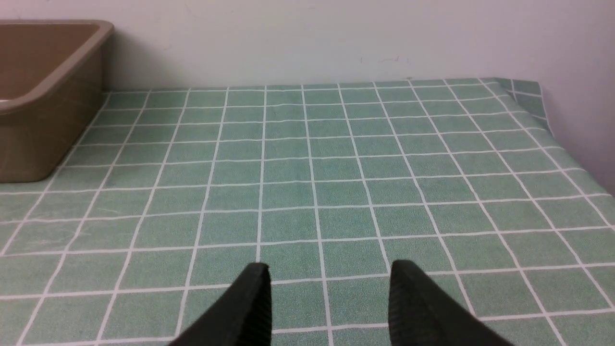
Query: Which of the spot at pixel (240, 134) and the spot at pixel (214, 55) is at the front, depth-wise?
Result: The spot at pixel (240, 134).
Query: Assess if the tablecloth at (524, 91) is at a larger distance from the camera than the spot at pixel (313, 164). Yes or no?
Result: Yes.
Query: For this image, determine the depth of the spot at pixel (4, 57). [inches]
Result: 19.6 inches.
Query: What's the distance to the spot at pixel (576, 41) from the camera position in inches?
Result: 22.7 inches.
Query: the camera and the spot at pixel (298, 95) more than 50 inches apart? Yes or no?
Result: No.
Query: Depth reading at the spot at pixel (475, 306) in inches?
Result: 11.5 inches.
